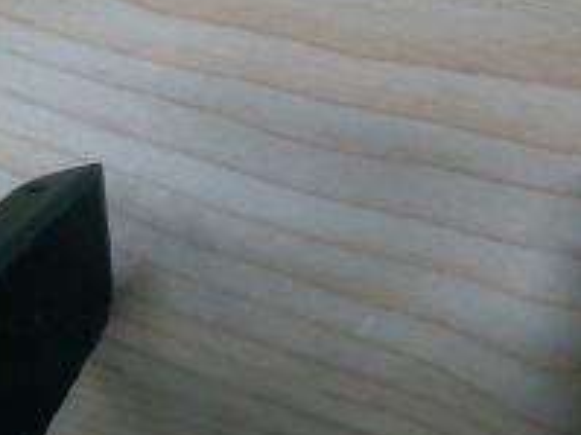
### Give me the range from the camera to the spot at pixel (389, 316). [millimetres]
About 102 mm.

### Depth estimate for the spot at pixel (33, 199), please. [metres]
The spot at pixel (33, 199) sits about 0.08 m away.

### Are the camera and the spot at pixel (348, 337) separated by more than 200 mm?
No

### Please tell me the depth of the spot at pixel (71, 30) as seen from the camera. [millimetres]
It's 125 mm away.

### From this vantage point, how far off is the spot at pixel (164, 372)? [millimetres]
Close to 100 mm.

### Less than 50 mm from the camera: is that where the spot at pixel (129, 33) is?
No

